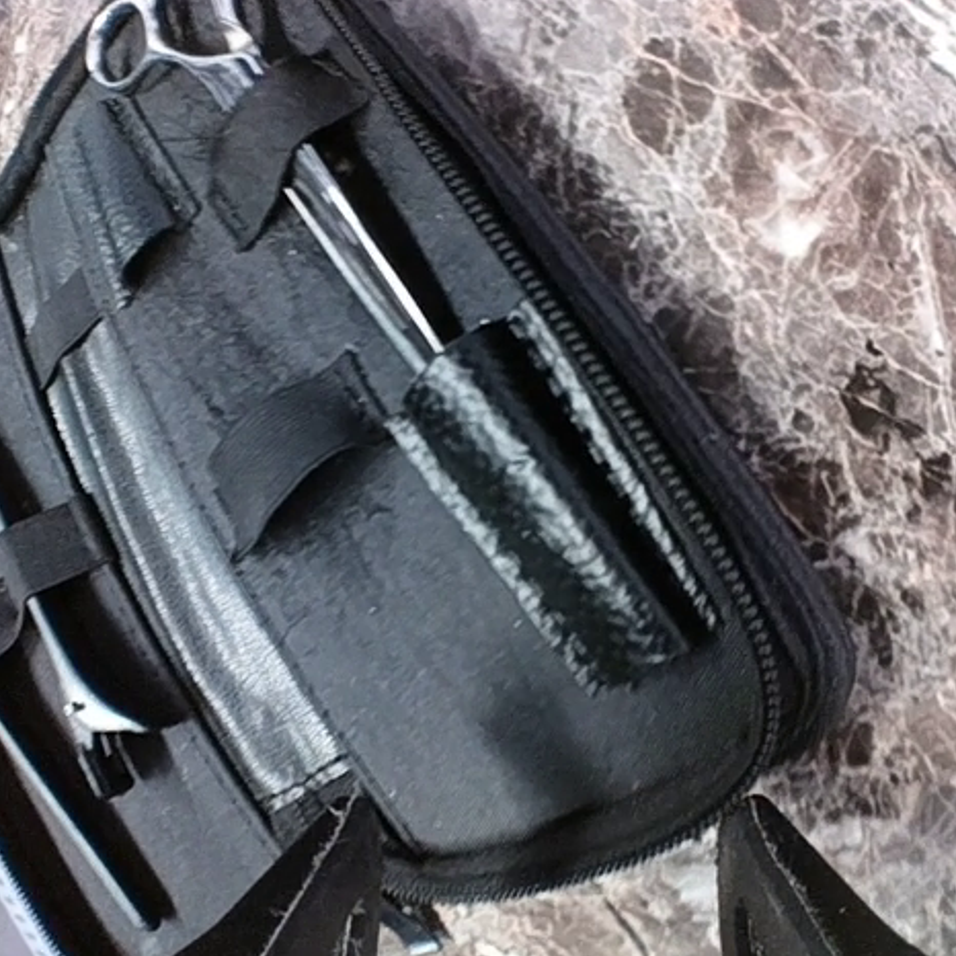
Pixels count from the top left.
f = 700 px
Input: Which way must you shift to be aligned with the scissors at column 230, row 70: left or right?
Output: left
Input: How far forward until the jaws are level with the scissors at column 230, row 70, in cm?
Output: 7 cm
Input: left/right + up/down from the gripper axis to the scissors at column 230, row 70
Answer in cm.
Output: 6 cm left, then 11 cm up
